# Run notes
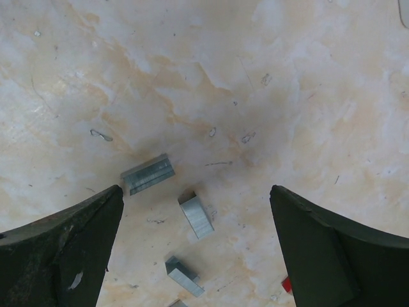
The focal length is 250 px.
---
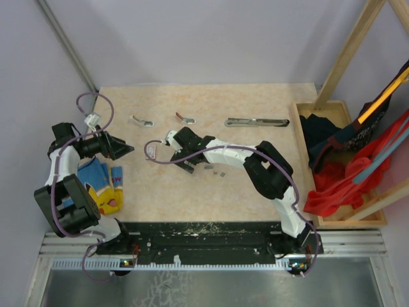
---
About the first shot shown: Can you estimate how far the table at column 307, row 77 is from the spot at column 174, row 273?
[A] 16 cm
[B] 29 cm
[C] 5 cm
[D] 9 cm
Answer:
[A]
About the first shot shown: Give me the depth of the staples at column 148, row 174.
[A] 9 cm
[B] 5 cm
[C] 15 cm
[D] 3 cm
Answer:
[C]
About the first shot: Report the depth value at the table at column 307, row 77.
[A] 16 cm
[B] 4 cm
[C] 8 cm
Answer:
[A]
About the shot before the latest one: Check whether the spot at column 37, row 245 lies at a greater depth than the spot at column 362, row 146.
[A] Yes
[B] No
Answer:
[B]
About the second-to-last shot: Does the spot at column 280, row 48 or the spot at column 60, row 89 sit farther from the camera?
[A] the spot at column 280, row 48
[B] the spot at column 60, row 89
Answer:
[A]
